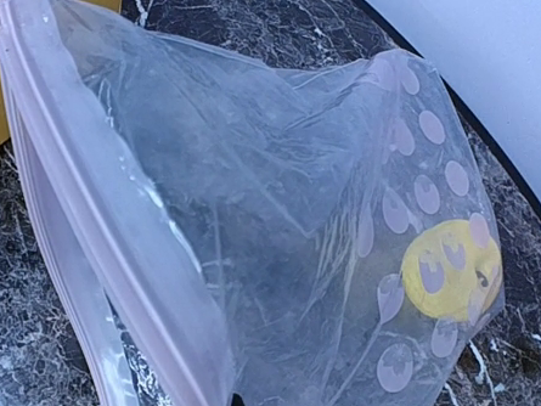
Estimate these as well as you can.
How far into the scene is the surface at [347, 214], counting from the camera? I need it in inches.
13.0 inches
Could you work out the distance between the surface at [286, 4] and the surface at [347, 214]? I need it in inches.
8.5 inches
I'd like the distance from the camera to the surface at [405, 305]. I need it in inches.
12.6 inches
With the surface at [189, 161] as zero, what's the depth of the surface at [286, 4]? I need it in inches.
2.8 inches
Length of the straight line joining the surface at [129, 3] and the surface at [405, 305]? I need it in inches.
14.3 inches
